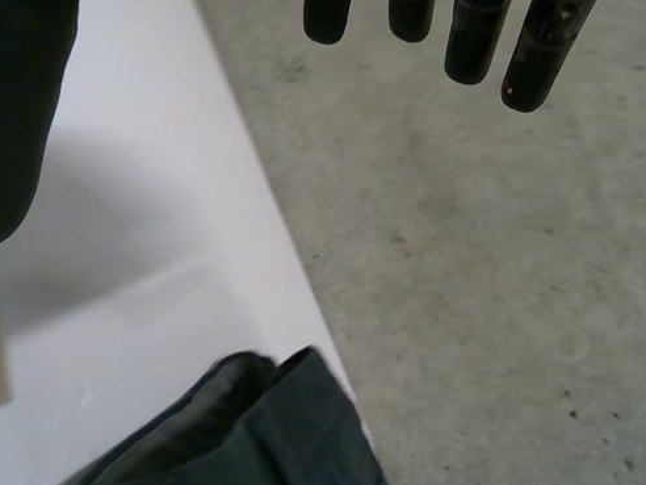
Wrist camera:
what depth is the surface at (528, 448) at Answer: Along the camera's viewing axis, the surface at (528, 448) is 55.5 centimetres out.
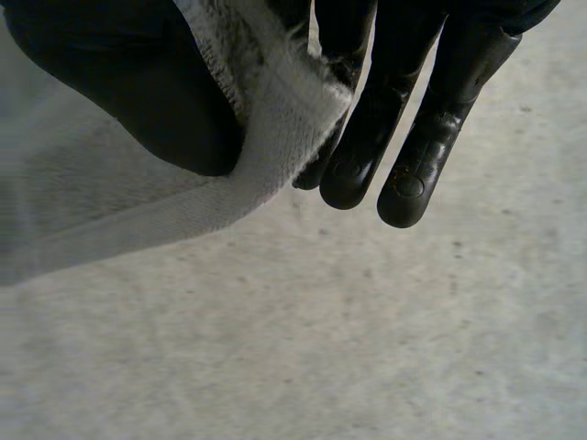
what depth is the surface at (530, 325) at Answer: Along the camera's viewing axis, the surface at (530, 325) is 70.9 centimetres out.
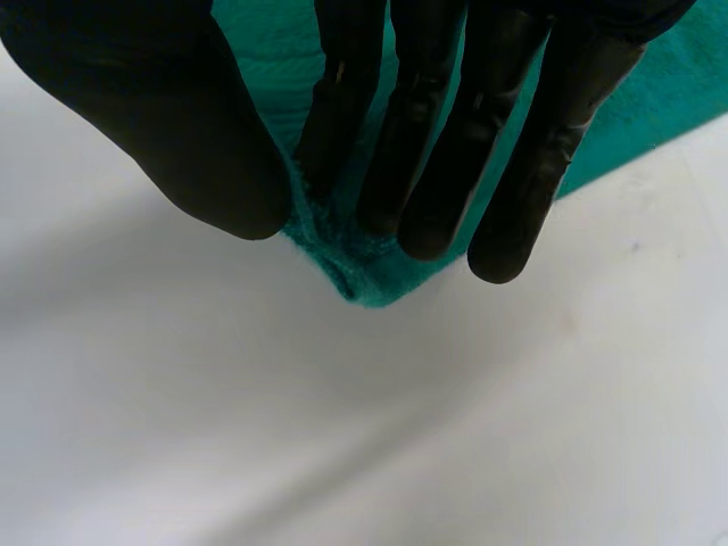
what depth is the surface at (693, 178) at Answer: Along the camera's viewing axis, the surface at (693, 178) is 22.8 centimetres out.
